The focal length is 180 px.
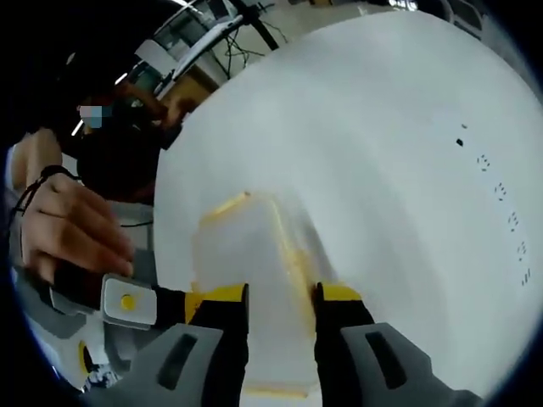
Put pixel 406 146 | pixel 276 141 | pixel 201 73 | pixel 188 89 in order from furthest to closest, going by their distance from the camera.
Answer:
pixel 201 73 > pixel 188 89 > pixel 276 141 > pixel 406 146

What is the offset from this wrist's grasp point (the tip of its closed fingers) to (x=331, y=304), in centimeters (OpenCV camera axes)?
(1.5, -0.6, -4.9)

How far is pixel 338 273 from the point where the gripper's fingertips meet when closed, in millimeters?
60

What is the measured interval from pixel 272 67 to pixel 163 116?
638 millimetres

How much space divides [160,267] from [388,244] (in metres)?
0.418

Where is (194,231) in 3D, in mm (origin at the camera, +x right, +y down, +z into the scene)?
(-146, 42, 286)

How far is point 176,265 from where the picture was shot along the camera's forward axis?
11.36 inches

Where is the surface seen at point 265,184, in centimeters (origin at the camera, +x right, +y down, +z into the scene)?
(-1.9, -3.0, 23.7)

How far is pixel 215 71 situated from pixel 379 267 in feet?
7.640

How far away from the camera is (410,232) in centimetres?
13.9

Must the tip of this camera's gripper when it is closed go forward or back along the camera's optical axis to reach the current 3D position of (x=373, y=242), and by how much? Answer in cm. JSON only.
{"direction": "forward", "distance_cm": 2.7}

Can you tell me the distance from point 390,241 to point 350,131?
13.8 cm

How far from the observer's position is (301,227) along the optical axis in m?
0.196

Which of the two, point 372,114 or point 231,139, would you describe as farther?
point 231,139

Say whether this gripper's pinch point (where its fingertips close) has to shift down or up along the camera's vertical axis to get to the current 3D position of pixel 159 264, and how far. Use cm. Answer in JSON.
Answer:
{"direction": "down", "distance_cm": 7.4}

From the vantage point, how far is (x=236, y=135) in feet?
0.991

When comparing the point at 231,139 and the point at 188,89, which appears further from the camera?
the point at 188,89

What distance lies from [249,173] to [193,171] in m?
0.159

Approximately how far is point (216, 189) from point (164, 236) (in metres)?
0.189

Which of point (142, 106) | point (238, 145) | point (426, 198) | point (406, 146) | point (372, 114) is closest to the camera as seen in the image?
point (426, 198)

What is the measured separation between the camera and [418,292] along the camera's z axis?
11.7 cm

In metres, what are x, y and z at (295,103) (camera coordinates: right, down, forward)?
(0.027, -0.167, 0.257)

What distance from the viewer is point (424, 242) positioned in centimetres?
12.9

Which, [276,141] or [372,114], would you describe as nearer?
[372,114]

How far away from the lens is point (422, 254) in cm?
12.6

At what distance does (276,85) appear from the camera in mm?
300

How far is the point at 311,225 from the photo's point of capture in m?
0.191
